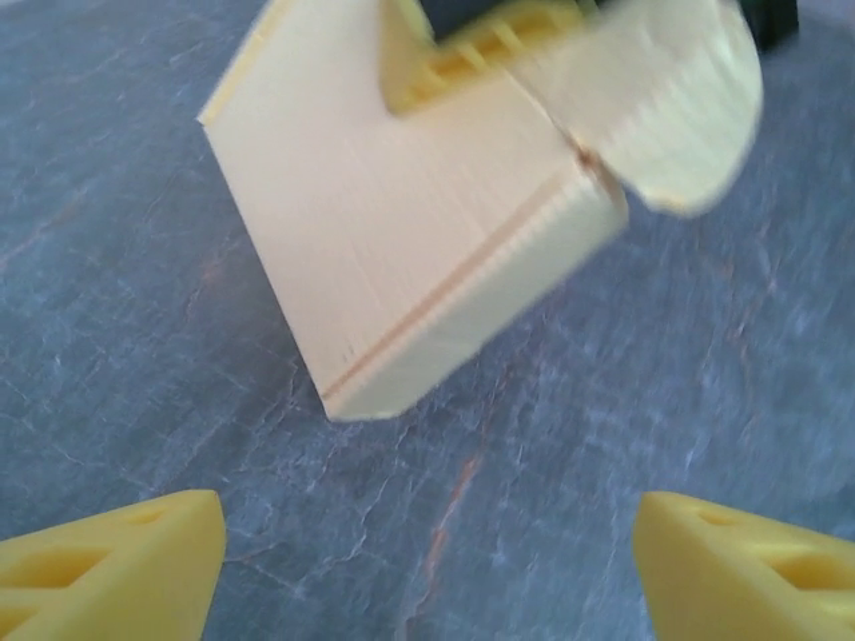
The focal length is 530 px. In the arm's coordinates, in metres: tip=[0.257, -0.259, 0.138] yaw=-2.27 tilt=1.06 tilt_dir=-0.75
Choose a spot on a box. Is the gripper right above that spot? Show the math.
Box: pixel (401, 227)
Where the gripper would land: (404, 605)
Offset right in the picture ≈ -0.006 m
Offset up in the picture ≈ 0.084 m
Picture right, in the arm's axes = (cos(yaw), sin(yaw)) = (cos(-2.27), sin(-2.27)) = (-0.644, -0.765)
Picture up, in the arm's axes = (-sin(yaw), cos(yaw)) = (0.765, -0.644)
Move = offset right × picture right + offset up × picture up = -0.006 × (-0.644, -0.765) + 0.084 × (0.765, -0.644) = (0.068, -0.050) m
Target = tip + move = (0.257, -0.259) + (0.068, -0.050) = (0.325, -0.309) m
Distance to move = √(0.068² + (-0.050)²) = 0.084 m
Lined up (within 0.02 m)? 0.084 ≥ 0.02, so no
